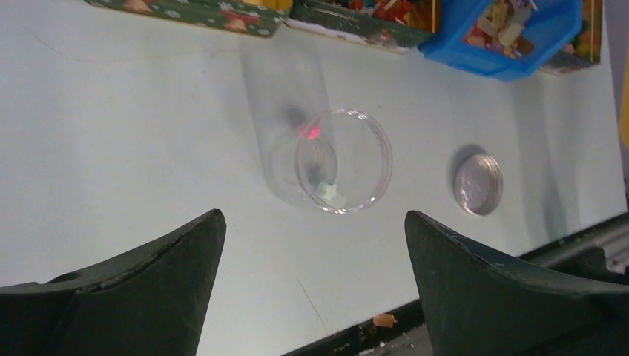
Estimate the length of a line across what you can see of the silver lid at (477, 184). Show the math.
True span ≈ 8.6 cm
Endpoints: (475, 214), (481, 153)
Apparent span = sqrt((481 - 475)^2 + (214 - 153)^2) = 61 px
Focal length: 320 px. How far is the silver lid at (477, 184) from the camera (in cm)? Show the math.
Distance = focal length * true span / apparent span = 320 * 8.6 / 61 = 45.1 cm
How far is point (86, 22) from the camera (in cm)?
26.2
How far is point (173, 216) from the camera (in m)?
0.285
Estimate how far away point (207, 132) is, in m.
0.299
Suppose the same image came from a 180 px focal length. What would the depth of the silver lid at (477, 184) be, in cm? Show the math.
Distance = focal length * true span / apparent span = 180 * 8.6 / 61 = 25.4 cm
